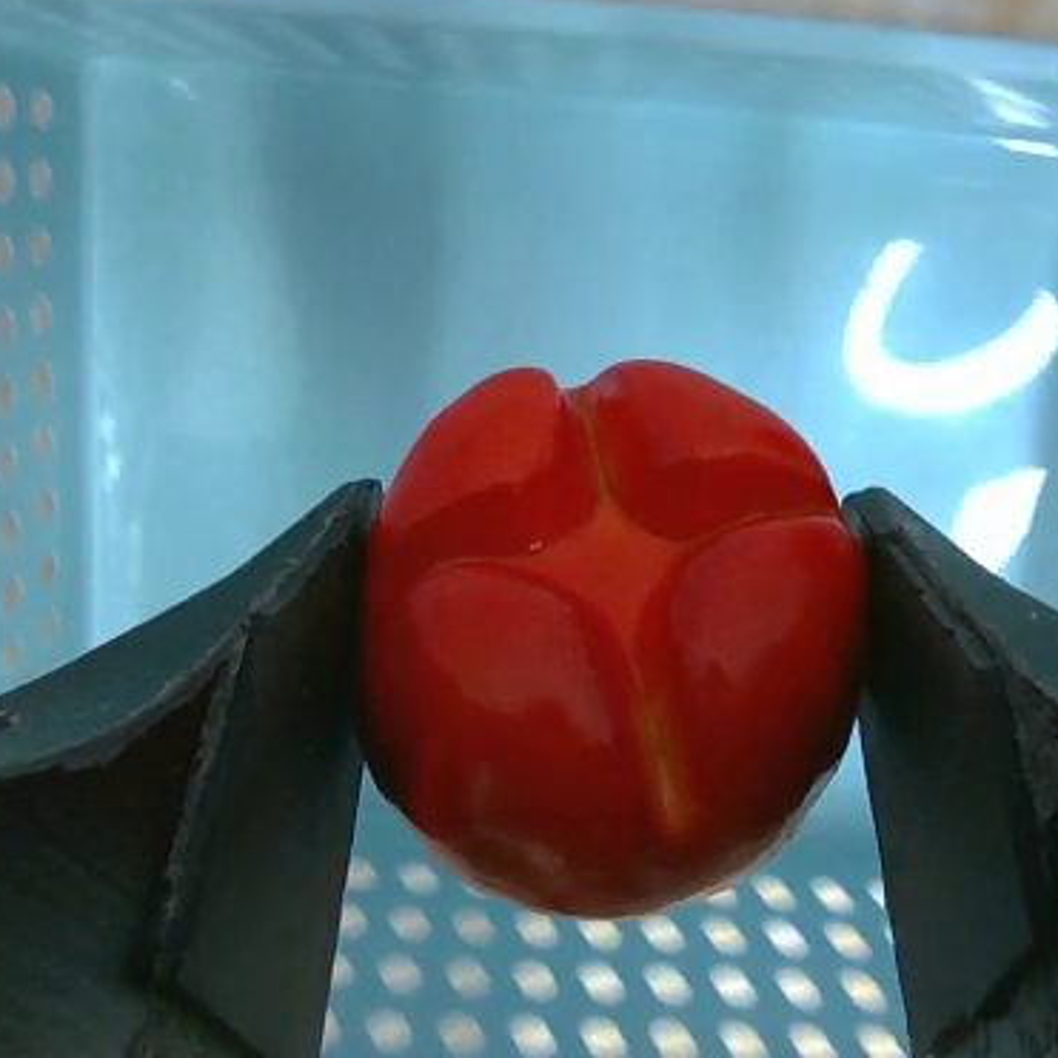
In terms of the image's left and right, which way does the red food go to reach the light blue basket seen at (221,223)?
left

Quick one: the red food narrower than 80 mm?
yep

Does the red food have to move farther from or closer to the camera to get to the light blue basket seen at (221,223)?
farther

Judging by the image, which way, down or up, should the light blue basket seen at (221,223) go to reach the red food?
down

